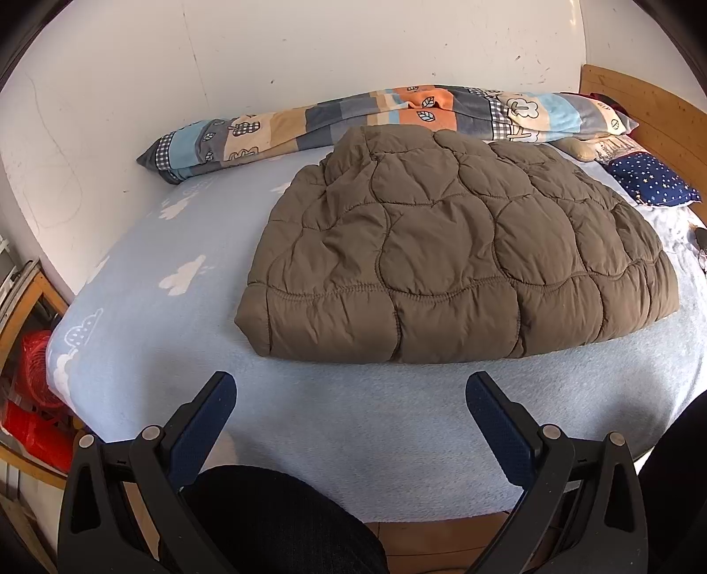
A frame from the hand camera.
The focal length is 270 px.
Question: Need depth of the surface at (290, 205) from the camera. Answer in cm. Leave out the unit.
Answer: 30.5

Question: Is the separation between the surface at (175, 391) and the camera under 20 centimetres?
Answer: No

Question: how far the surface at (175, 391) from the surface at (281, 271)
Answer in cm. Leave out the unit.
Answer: 18.9

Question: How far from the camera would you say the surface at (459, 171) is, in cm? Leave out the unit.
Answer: 24.8

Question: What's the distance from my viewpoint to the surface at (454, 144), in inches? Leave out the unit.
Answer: 11.3

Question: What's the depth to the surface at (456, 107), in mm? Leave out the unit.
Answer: 623

